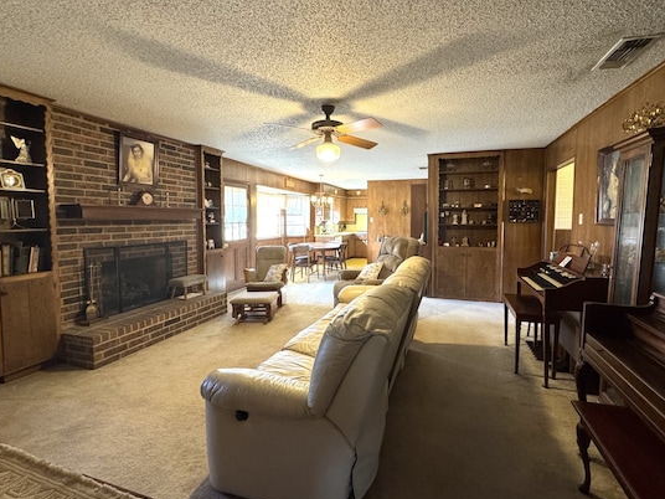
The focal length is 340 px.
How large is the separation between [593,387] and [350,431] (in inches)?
85.4

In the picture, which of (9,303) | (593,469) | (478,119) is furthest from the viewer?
(478,119)

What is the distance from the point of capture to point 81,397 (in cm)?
272

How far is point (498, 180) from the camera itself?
208 inches

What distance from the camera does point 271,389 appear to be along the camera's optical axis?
1.59 meters

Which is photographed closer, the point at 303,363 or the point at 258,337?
the point at 303,363

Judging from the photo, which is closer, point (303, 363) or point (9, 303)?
point (303, 363)

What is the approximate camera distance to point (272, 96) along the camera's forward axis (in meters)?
2.91

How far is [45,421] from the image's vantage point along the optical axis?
242 centimetres

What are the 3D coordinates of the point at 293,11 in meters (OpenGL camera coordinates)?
(-0.20, 1.22, -1.71)

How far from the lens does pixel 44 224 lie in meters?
3.25

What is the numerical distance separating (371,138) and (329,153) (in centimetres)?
150

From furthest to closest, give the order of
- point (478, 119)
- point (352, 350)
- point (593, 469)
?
point (478, 119)
point (593, 469)
point (352, 350)

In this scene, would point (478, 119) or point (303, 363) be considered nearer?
point (303, 363)

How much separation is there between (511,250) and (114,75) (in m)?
5.26

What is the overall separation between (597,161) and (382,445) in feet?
10.5

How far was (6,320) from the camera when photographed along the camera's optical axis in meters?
2.96

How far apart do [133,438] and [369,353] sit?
1.72 meters

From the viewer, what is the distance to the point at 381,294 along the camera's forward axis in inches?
68.1

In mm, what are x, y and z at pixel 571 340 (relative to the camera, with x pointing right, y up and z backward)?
(2011, -761, -2792)

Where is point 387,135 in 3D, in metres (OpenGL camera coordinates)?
(0.71, 1.44, -4.23)

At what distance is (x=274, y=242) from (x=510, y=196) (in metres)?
5.21

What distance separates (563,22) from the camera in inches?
67.9
